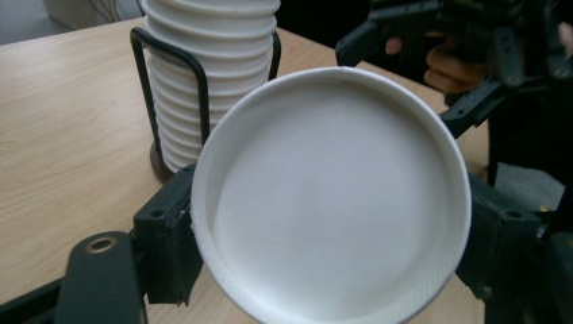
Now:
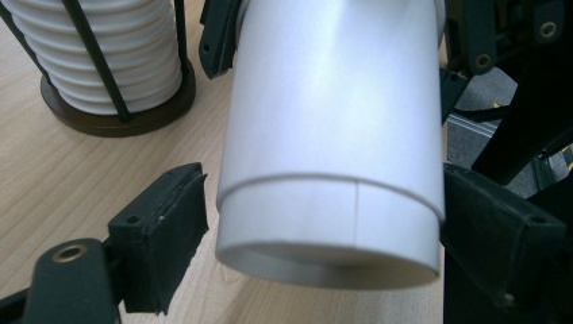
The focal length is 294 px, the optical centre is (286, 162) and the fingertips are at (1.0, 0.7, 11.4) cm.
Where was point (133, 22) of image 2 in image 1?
[239, 90]
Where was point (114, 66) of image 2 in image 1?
[213, 122]
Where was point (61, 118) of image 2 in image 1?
[158, 176]
